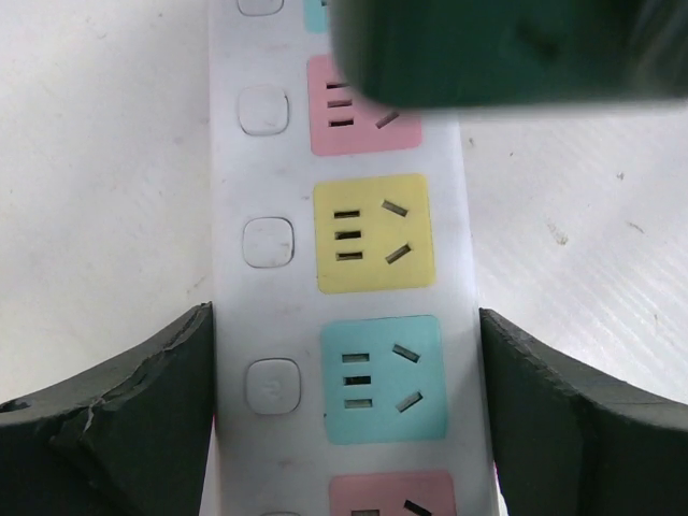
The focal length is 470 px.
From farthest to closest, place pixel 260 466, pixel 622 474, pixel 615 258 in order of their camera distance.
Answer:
1. pixel 615 258
2. pixel 260 466
3. pixel 622 474

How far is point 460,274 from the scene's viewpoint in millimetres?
122

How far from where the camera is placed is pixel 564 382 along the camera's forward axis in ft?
0.281

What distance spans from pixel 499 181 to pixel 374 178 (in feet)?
0.182

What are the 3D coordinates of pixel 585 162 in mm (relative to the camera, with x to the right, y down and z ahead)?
(83, -33, 158)

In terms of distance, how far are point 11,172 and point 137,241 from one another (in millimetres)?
52

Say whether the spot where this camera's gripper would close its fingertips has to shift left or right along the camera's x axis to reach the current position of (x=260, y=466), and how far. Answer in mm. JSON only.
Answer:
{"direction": "left", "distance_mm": 25}

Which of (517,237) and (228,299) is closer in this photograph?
(228,299)

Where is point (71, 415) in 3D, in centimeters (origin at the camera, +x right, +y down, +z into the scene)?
(-4.1, 2.4, 7.1)

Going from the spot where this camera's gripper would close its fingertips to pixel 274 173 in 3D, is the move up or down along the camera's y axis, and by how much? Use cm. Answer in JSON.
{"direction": "up", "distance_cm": 4.3}

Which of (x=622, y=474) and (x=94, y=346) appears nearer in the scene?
(x=622, y=474)

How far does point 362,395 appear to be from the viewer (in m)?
0.118

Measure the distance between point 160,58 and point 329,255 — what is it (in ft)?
0.339

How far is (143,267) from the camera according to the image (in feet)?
0.521

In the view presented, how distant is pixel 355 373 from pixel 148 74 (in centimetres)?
12.8

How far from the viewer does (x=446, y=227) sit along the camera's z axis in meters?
0.124

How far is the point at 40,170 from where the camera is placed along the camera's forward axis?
6.48 inches

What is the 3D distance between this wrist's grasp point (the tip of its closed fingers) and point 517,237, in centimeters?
6.1

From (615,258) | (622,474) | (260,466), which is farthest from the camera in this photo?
(615,258)

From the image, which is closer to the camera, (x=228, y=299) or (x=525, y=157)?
(x=228, y=299)

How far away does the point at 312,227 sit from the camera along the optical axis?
0.125 metres

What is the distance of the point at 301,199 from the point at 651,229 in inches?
4.69

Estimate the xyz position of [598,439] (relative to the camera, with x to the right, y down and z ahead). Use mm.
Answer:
(40, 29, 72)

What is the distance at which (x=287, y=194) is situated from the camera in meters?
0.127

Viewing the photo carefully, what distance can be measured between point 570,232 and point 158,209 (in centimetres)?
14.0

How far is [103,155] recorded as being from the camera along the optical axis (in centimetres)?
16.4

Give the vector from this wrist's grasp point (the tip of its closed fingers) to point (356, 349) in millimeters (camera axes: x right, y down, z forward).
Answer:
(0, 4, -29)
